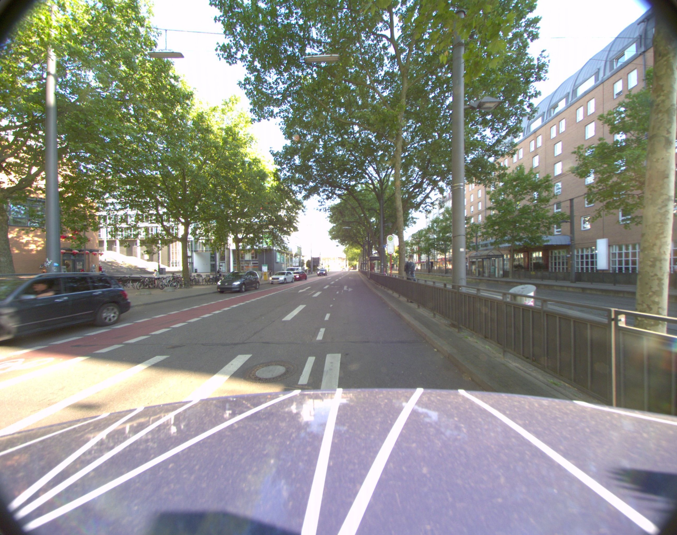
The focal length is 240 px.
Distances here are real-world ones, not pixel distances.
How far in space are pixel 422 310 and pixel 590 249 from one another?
1417 inches

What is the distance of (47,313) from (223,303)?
6.76 meters

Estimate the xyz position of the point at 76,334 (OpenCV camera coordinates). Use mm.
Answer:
(-7576, 1845, 6833)

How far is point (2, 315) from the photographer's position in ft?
16.4

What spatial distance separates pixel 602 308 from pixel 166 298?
21.1 m

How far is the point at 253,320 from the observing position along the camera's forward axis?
814 cm

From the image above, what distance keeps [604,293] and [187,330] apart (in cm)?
1923

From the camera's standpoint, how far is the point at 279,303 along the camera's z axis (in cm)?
1185

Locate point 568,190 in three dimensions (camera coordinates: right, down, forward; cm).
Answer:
(3039, -1057, 3161)

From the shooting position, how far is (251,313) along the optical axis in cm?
933

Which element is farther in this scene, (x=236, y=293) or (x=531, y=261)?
(x=531, y=261)

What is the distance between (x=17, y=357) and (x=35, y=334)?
586mm

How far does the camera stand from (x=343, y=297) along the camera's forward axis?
13.4 meters

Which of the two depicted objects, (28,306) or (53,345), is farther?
(53,345)

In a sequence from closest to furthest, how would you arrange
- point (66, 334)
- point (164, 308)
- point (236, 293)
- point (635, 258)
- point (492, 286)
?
1. point (66, 334)
2. point (164, 308)
3. point (236, 293)
4. point (492, 286)
5. point (635, 258)

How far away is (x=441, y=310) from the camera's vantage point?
18.7ft

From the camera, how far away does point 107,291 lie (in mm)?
7403

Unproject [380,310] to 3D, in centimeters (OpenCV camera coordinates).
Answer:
(156, 155, 911)

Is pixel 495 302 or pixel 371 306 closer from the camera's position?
pixel 495 302

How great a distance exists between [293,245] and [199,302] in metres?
66.4

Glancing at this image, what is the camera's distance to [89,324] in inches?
263

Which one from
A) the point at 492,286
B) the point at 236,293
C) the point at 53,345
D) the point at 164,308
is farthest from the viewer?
the point at 492,286

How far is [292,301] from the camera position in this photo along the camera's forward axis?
12.6 metres
